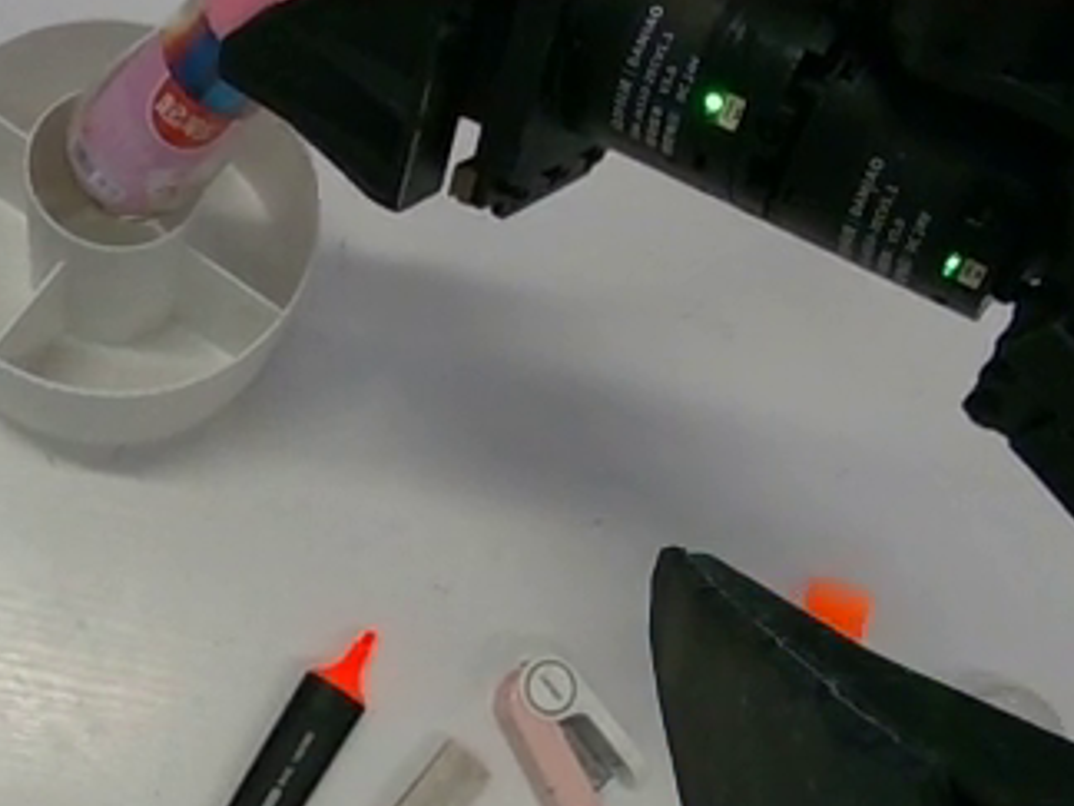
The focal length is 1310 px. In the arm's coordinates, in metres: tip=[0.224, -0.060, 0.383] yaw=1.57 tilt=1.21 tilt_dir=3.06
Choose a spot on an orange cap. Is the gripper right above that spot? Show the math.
Orange cap: at (349, 674)
Going straight down, the gripper lands at: (123, 769)
Offset right in the picture ≈ 0.086 m
Offset up in the picture ≈ 0.038 m
Picture right, in the arm's axes = (cos(yaw), sin(yaw)) = (cos(1.57), sin(1.57)) = (0.001, 1.000)
Picture up, in the arm's axes = (-sin(yaw), cos(yaw)) = (-1.000, 0.001)
Move = offset right × picture right + offset up × picture up = 0.086 × (0.001, 1.000) + 0.038 × (-1.000, 0.001) = (-0.038, 0.086) m
New position = tip + move = (0.224, -0.060) + (-0.038, 0.086) = (0.186, 0.026) m
Distance to move = √((-0.038)² + 0.086²) = 0.094 m
Lined up (within 0.02 m)? 0.094 ≥ 0.02, so no
